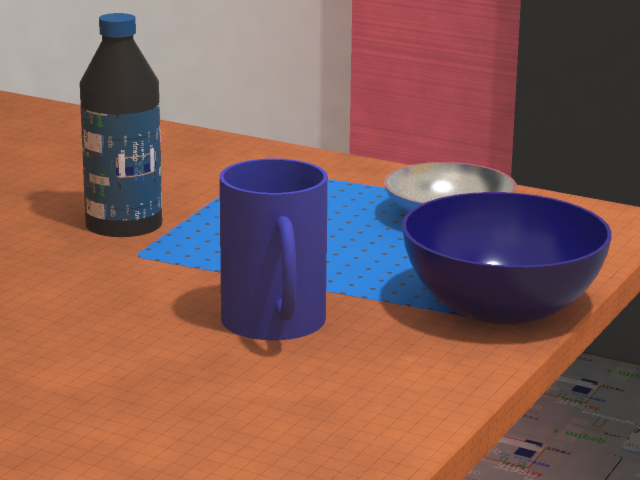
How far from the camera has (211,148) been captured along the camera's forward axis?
167.0 centimetres

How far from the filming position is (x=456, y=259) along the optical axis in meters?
1.24

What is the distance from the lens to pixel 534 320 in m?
1.28

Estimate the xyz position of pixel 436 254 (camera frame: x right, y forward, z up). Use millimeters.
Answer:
(85, 1246, -11)

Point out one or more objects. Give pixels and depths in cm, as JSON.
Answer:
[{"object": "bowl", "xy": [505, 242], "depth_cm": 136.9}, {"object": "bottle", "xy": [120, 135], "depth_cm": 141.5}]

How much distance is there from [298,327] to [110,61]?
0.983 ft

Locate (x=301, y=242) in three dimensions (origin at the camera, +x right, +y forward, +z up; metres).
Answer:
(-0.013, 1.237, -0.002)

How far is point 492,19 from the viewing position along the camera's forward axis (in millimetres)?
3211

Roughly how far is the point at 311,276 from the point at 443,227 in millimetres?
152

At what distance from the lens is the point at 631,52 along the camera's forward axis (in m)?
2.82

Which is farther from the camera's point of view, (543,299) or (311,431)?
(543,299)

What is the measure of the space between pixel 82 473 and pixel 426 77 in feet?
7.61

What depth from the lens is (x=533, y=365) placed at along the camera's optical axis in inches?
48.20

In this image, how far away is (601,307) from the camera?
52.50 inches

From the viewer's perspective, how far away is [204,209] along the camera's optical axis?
151.1 cm

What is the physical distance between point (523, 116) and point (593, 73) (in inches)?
6.02

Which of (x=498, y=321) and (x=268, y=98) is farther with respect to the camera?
(x=268, y=98)

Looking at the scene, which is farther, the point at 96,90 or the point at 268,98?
the point at 268,98
